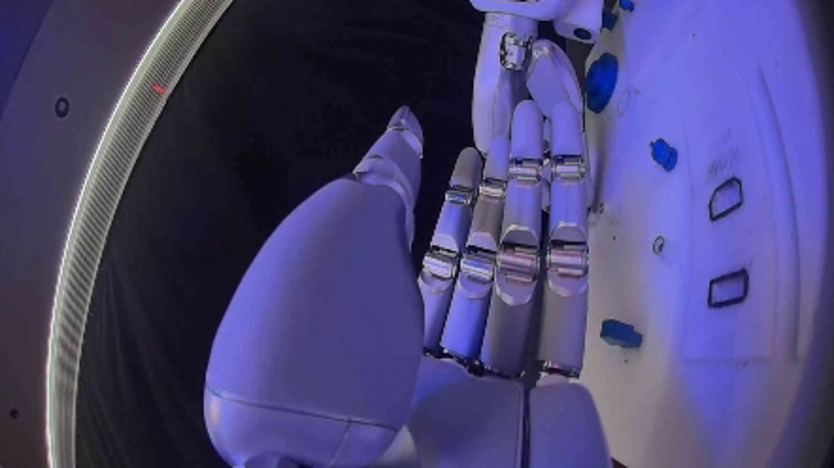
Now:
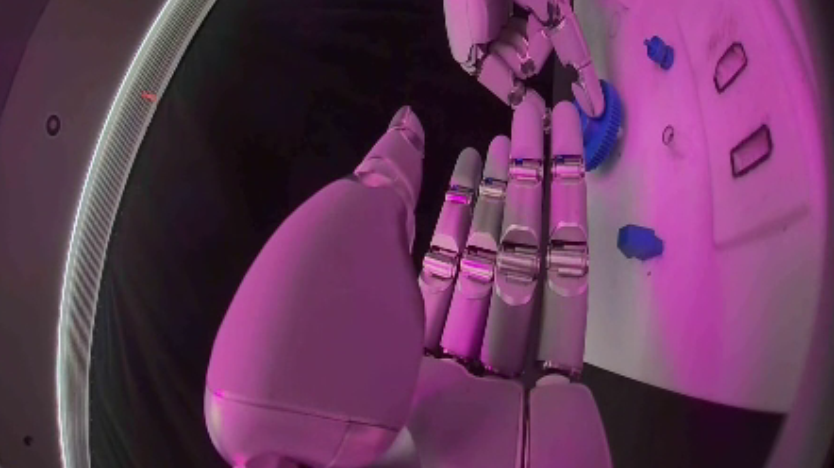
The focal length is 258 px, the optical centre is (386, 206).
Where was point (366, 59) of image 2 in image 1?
[377, 84]
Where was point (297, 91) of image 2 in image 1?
[306, 107]
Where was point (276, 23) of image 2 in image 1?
[290, 34]
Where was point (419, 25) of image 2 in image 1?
[431, 55]
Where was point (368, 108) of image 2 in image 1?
[376, 134]
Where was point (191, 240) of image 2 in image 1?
[192, 240]
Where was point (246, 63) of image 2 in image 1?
[257, 70]
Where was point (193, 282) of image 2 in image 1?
[191, 282]
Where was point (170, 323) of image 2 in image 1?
[166, 319]
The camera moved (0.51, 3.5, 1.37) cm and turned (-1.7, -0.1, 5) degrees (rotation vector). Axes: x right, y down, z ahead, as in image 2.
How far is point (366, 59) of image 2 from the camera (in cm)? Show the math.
Same point in image 1: (377, 84)
Lens distortion: too large to triangulate
Depth by eye ~ 67.4 cm
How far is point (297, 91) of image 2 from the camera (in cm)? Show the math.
Same point in image 1: (306, 107)
Lens distortion: too large to triangulate
Depth by eye ~ 69.9 cm
